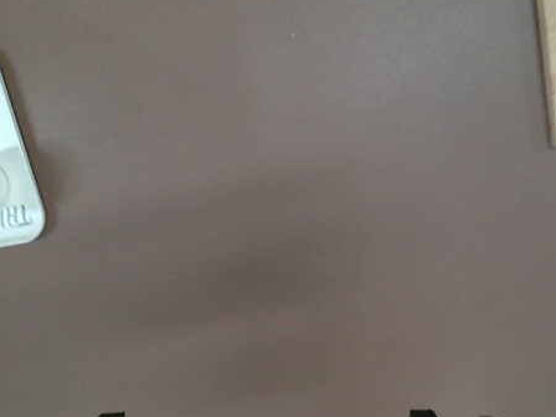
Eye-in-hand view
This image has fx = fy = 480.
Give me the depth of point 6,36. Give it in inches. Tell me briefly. Roughly 21.3 inches from the viewpoint.
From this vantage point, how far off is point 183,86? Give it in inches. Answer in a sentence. The depth is 20.9 inches.
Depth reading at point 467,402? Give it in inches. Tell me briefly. 22.2 inches, roughly.
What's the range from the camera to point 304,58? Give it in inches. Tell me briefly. About 20.1 inches from the camera.
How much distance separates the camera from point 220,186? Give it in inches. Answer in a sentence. I'd say 21.6 inches.
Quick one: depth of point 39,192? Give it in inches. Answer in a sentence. I'd estimate 22.5 inches.
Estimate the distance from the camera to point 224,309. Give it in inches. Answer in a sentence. I'd estimate 22.7 inches.
